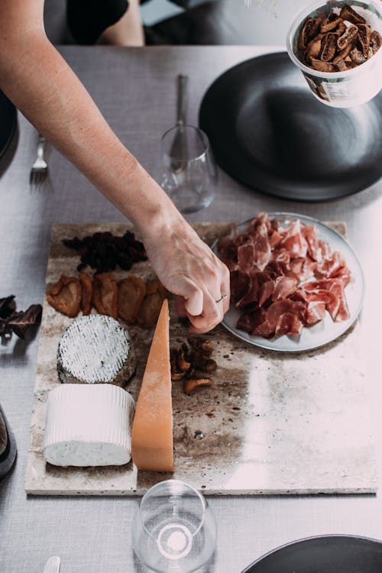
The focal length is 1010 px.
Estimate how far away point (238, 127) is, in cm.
124.9
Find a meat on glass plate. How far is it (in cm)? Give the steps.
Location: (289, 281)
Edge pixels: (224, 232), (348, 327)
Size in the image = sqrt((348 - 224)^2 + (327 - 232)^2) = 156 px
Actual size ≈ 17.0 cm
Depth = focal length * actual size / size in the image = 1010 * 17.0 / 156 = 110.1 cm
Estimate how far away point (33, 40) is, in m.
0.989
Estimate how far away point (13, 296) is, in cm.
112.1
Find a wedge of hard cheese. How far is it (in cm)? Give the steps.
Location: (154, 406)
Edge pixels: (150, 470), (165, 299)
Size in the image = sqrt((165 - 150)^2 + (470 - 299)^2) = 172 px
Actual size ≈ 16.1 cm
Depth = focal length * actual size / size in the image = 1010 * 16.1 / 172 = 94.5 cm
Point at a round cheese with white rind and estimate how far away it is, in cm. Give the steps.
Location: (88, 425)
Edge pixels: (43, 437), (133, 414)
Size in the image = sqrt((133 - 43)^2 + (437 - 414)^2) = 93 px
Actual size ≈ 8.9 cm
Depth = focal length * actual size / size in the image = 1010 * 8.9 / 93 = 96.7 cm
